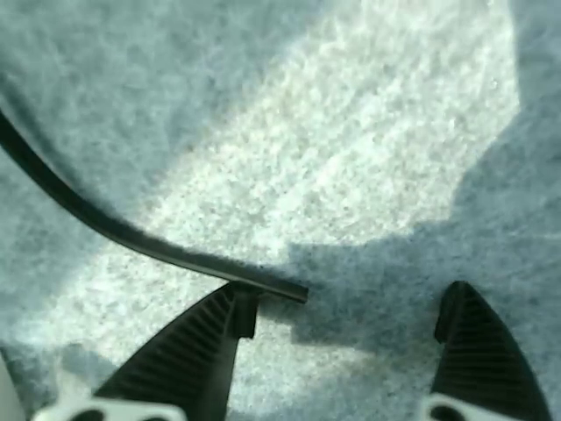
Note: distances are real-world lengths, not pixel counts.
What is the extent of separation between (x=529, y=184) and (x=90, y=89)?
0.338ft

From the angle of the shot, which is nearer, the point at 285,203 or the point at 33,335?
the point at 285,203

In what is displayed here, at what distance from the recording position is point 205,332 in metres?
0.09

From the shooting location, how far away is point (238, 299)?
101mm

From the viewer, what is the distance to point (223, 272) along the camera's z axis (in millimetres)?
108

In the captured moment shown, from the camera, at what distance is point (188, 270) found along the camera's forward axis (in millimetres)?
110

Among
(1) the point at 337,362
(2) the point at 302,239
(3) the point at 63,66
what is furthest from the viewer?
(1) the point at 337,362

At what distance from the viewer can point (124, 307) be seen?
11.5 centimetres

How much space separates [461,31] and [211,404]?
9.1cm

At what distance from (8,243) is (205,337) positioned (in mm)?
61

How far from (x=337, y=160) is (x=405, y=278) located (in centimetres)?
4.0

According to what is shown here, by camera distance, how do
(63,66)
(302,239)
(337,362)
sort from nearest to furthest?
1. (63,66)
2. (302,239)
3. (337,362)

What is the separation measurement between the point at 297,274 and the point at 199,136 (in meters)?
0.05

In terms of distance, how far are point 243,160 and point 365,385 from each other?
0.288 feet

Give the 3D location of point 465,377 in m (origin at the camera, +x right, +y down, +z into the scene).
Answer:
(0.036, 0.034, 0.082)

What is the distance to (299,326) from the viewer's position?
119mm

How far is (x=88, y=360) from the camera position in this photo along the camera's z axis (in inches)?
4.95

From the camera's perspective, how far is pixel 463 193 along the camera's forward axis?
3.81 inches

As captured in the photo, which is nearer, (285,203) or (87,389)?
(285,203)

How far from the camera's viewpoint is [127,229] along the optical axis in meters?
0.10

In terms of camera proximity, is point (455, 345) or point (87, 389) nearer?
point (455, 345)

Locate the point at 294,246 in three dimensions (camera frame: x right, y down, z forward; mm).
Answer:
(1, 9, 105)

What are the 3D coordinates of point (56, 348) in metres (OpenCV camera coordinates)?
(-0.073, 0.043, 0.123)
